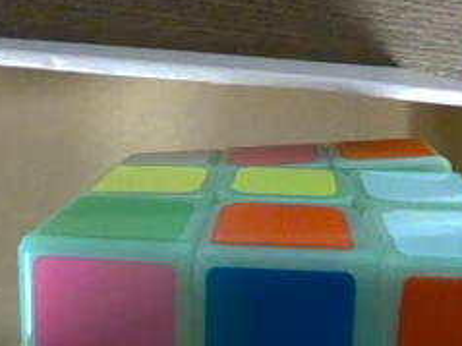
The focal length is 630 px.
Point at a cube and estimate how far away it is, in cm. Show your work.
Pixel: (285, 254)
Edge pixels: (198, 312), (372, 312)
Size in the image = 372 - 198 = 174 px
True size ~ 1.8 cm
Distance = focal length * true size / size in the image = 630 * 1.8 / 174 = 6.5 cm
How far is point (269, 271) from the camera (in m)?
0.06
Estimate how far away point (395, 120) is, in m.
0.21
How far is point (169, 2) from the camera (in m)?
0.20
